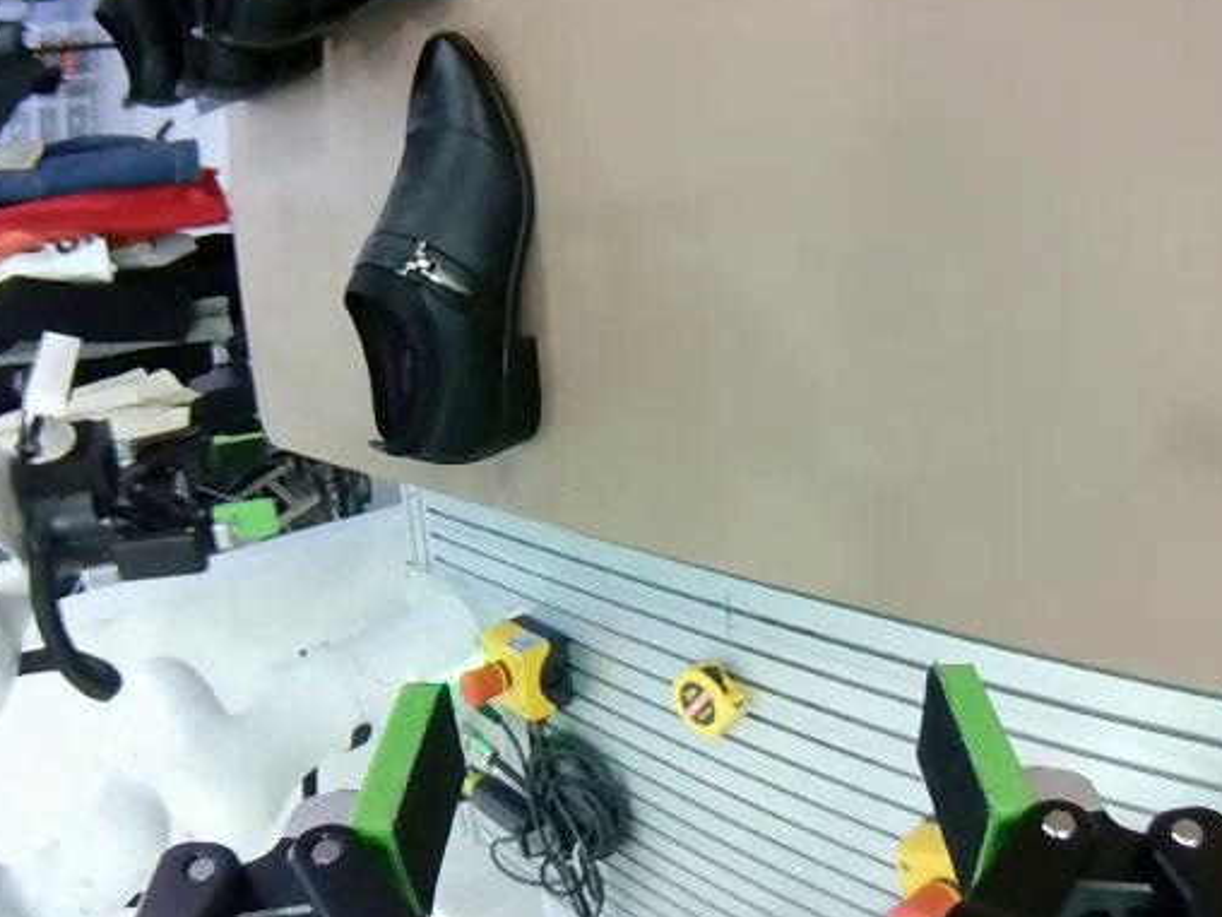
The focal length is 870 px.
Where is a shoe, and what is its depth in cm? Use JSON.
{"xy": [448, 273], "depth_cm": 48.8}
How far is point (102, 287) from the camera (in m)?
1.481
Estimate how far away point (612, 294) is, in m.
0.485
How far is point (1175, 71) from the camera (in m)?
0.255
